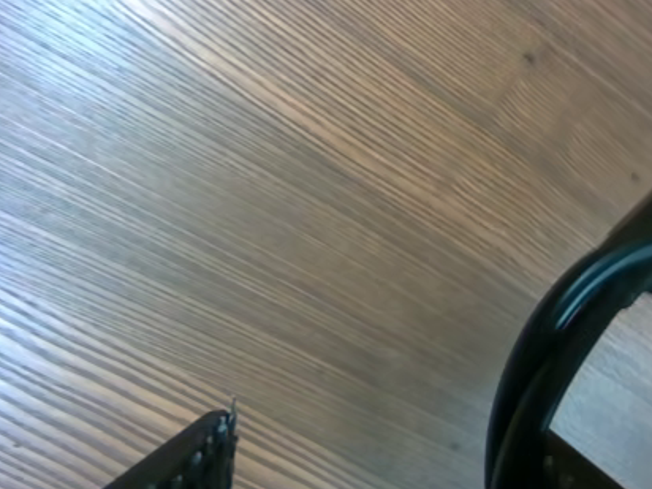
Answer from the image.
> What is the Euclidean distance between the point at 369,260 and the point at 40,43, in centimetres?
~16.2 cm
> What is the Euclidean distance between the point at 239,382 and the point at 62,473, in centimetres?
~9.1 cm
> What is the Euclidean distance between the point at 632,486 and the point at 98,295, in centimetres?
~30.6 cm
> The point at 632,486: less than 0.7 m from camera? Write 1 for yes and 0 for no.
1
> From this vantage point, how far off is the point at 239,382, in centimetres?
~24.7 cm
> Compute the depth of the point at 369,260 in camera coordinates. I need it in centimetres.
~24.3 cm
